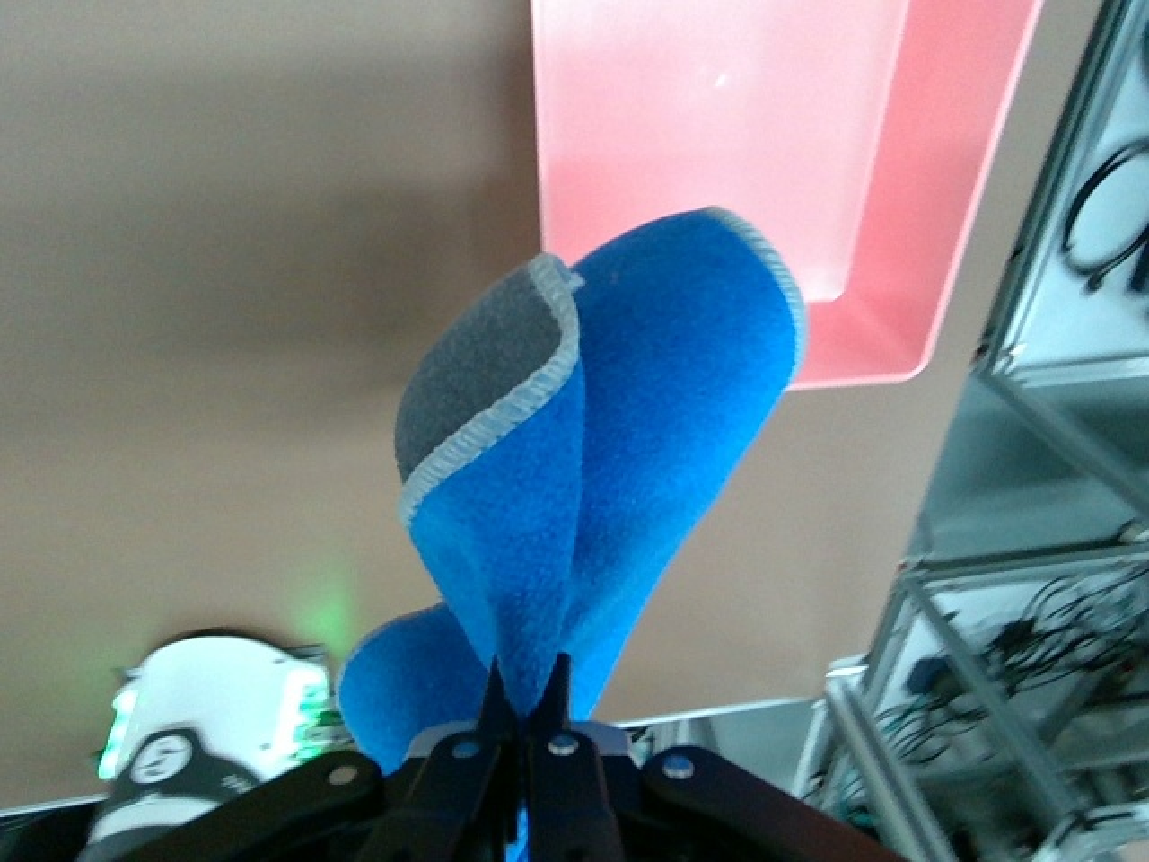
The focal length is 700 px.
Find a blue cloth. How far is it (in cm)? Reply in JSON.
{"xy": [548, 521], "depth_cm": 13.7}
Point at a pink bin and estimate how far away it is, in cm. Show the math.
Position in the image: (839, 121)
Endpoints: (541, 193), (979, 193)
Size in the image = 979 - 541 = 438 px
Actual size ≈ 25.5 cm
Distance from the camera = focal length * actual size / size in the image = 700 * 25.5 / 438 = 40.8 cm
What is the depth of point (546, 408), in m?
0.137
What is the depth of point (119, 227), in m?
0.421
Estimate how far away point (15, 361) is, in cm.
46.1
